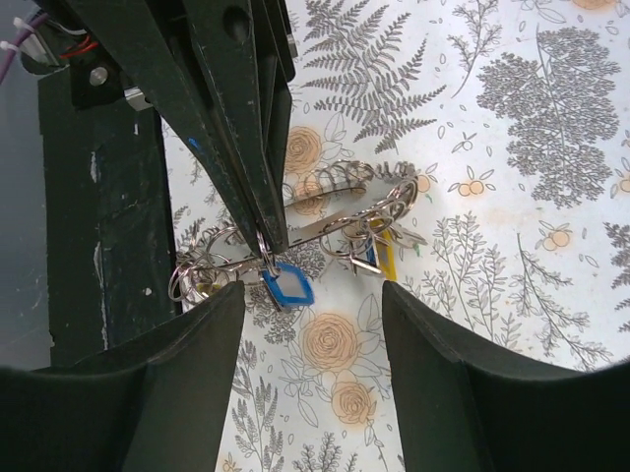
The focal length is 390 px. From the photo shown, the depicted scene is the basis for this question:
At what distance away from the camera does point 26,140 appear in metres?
0.377

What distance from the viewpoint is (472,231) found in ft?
0.847

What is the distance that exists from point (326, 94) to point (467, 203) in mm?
138

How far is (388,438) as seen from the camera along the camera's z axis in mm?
244

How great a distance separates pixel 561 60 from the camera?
0.877ft

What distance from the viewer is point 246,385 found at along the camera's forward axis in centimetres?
27.3

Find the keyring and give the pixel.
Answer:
(315, 231)

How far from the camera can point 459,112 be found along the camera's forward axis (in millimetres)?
277

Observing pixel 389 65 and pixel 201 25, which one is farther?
pixel 389 65

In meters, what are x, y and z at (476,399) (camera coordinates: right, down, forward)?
(0.025, 0.025, 0.061)

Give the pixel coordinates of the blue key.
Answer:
[287, 289]

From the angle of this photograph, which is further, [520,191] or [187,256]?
[187,256]

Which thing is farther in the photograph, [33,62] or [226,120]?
[33,62]

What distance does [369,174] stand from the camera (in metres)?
0.284

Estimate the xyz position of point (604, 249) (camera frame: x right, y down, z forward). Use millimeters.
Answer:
(180, 6, 237)

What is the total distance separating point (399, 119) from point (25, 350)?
0.362 m

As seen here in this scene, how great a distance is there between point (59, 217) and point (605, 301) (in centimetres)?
42.6

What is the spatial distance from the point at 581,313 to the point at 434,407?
0.204m

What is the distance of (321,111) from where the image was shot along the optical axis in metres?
0.304
